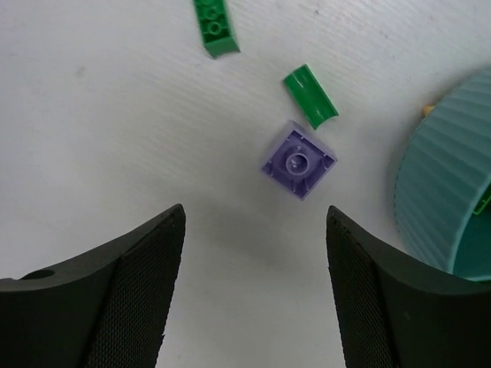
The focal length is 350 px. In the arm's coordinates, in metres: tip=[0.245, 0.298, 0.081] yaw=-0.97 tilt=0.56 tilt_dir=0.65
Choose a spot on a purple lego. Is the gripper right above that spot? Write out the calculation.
Purple lego: at (297, 162)
Going straight down, the gripper lands at: (261, 176)
Error right in the picture ≈ 0.021 m
Error up in the picture ≈ 0.009 m
Picture right, in the arm's axes = (cos(yaw), sin(yaw)) = (cos(-0.97), sin(-0.97)) = (0.565, -0.825)
Picture up, in the arm's axes = (-sin(yaw), cos(yaw)) = (0.825, 0.565)
Move = error right * picture right + error up * picture up = 0.021 * (0.565, -0.825) + 0.009 * (0.825, 0.565) = (0.019, -0.012) m
New position = tip + move = (0.245, 0.298) + (0.019, -0.012) = (0.264, 0.286) m
Distance to move = sqrt(0.019^2 + (-0.012)^2) = 0.022 m
Lined up (within 0.02 m)? 0.022 >= 0.02, so no
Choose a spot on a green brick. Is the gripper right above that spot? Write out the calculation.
Green brick: at (214, 22)
Going straight down, the gripper lands at: (261, 176)
Error right in the picture ≈ -0.024 m
Error up in the picture ≈ 0.082 m
Picture right, in the arm's axes = (cos(yaw), sin(yaw)) = (cos(-0.97), sin(-0.97)) = (0.565, -0.825)
Picture up, in the arm's axes = (-sin(yaw), cos(yaw)) = (0.825, 0.565)
Move = error right * picture right + error up * picture up = -0.024 * (0.565, -0.825) + 0.082 * (0.825, 0.565) = (0.054, 0.066) m
New position = tip + move = (0.245, 0.298) + (0.054, 0.066) = (0.299, 0.364) m
Distance to move = sqrt(0.054^2 + 0.066^2) = 0.085 m
Lined up (within 0.02 m)? 0.085 >= 0.02, so no
